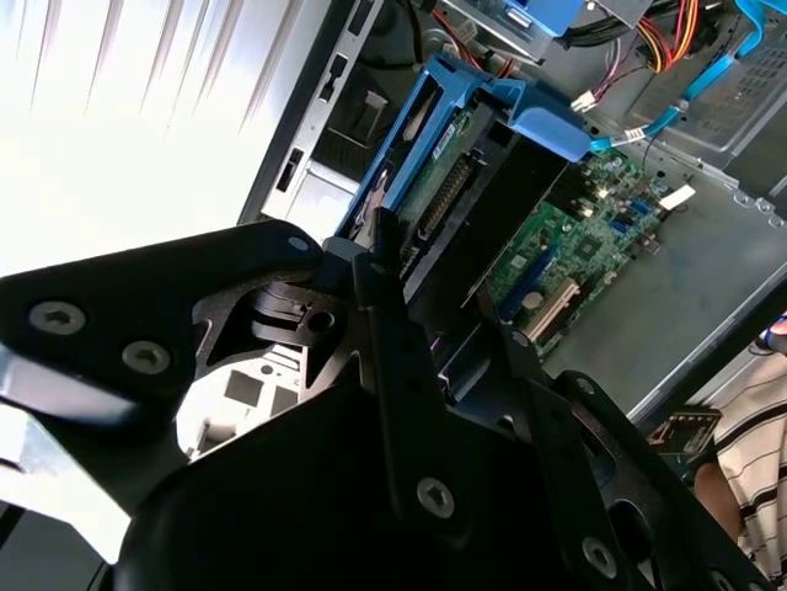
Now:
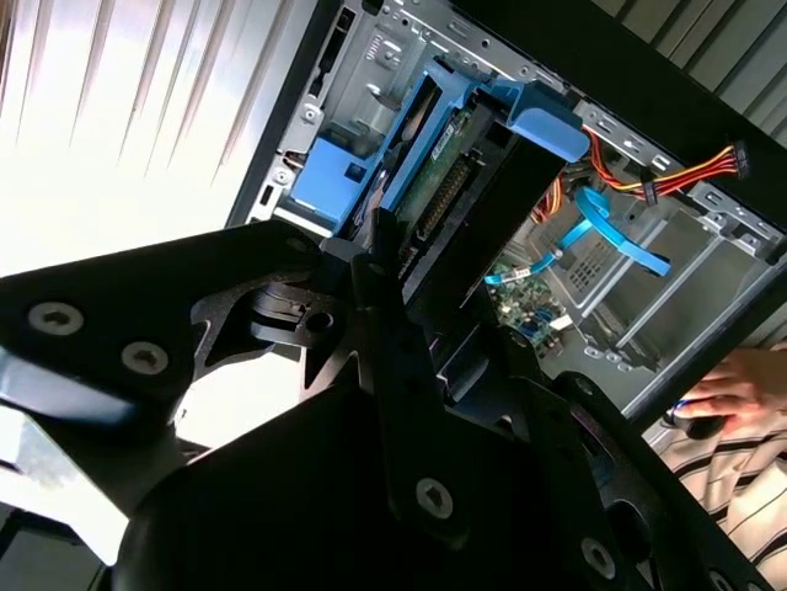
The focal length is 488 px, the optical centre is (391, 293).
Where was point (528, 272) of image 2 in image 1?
[641, 134]
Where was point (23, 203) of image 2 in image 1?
[58, 60]
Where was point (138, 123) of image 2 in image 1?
out of view
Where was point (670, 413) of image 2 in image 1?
[764, 334]
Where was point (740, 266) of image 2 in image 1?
out of view
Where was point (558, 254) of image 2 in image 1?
[684, 105]
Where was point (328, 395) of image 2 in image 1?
on the gripper
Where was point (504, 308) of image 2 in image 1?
[600, 193]
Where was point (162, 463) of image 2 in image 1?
on the gripper
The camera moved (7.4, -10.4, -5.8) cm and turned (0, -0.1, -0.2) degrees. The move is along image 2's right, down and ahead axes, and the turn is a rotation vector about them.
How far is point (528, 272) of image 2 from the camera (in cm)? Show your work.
In image 1: (641, 134)
Lens distortion: small
Corrected for the turn = (641, 134) rotated by (0, 0.1, 0.2) degrees = (643, 135)
Disparity in y = 135 - 272 = -137 px
Pixels from centre = 135 - 293 = -158 px
Depth = (focal length * move down - pixels from centre * move ahead) / disparity = (488 * (-10.4) - (-158) * (-5.8)) / (-137) = (-5075.2 - 916.4) / (-137) = -5991.6 / (-137) = 43.7 cm
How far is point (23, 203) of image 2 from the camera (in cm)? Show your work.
In image 1: (58, 60)
Lens distortion: small
Corrected for the turn = (58, 60) rotated by (0, 0.1, 0.2) degrees = (60, 59)
Disparity in y = 59 - 203 = -144 px
Pixels from centre = 59 - 293 = -234 px
Depth = (focal length * move down - pixels from centre * move ahead) / disparity = (488 * (-10.4) - (-234) * (-5.8)) / (-144) = (-5075.2 - 1357.2) / (-144) = -6432.4 / (-144) = 44.7 cm
